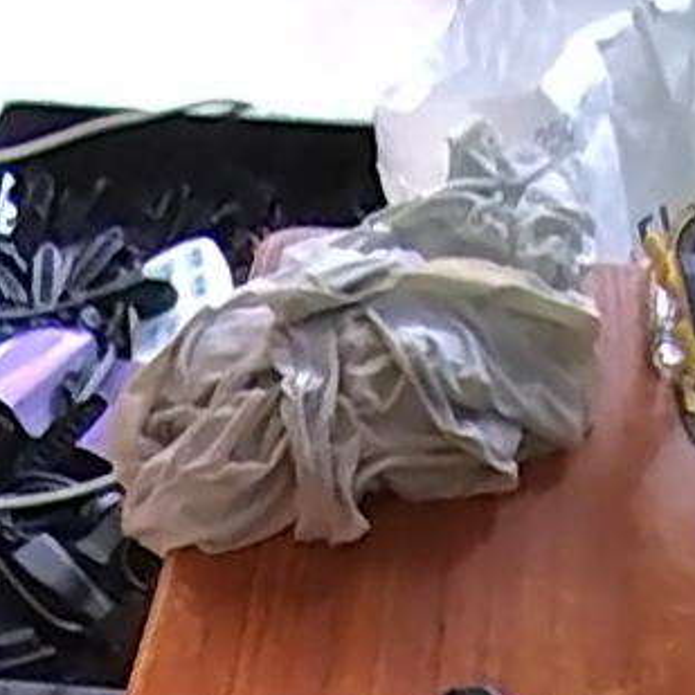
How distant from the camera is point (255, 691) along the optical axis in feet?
0.987

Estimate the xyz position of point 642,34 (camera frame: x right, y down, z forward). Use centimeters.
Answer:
(15.5, -16.5, 69.0)

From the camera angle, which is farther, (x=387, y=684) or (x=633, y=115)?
(x=633, y=115)

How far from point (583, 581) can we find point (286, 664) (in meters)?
0.082

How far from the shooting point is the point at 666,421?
1.263 ft

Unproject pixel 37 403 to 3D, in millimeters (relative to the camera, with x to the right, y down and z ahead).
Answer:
(-203, 37, 840)

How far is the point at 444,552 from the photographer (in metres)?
0.337

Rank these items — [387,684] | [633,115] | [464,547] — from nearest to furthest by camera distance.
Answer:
[387,684]
[464,547]
[633,115]

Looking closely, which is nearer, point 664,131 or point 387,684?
point 387,684

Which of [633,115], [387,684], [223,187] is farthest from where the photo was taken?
[223,187]

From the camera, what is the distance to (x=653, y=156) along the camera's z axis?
68.4 cm

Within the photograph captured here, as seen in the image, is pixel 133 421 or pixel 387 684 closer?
pixel 387 684

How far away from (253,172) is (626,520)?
0.747 meters

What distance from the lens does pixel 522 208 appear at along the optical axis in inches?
15.80

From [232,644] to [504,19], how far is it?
49.1 cm

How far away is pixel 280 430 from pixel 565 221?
0.115 meters

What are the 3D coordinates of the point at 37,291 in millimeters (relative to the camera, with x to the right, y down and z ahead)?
(-230, -42, 954)

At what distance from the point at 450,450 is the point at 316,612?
0.184 feet

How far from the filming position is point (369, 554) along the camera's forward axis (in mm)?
335

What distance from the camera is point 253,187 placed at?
41.69 inches

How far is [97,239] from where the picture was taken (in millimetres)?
1032

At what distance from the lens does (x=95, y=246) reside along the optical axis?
1.021 metres

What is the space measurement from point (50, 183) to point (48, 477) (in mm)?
351
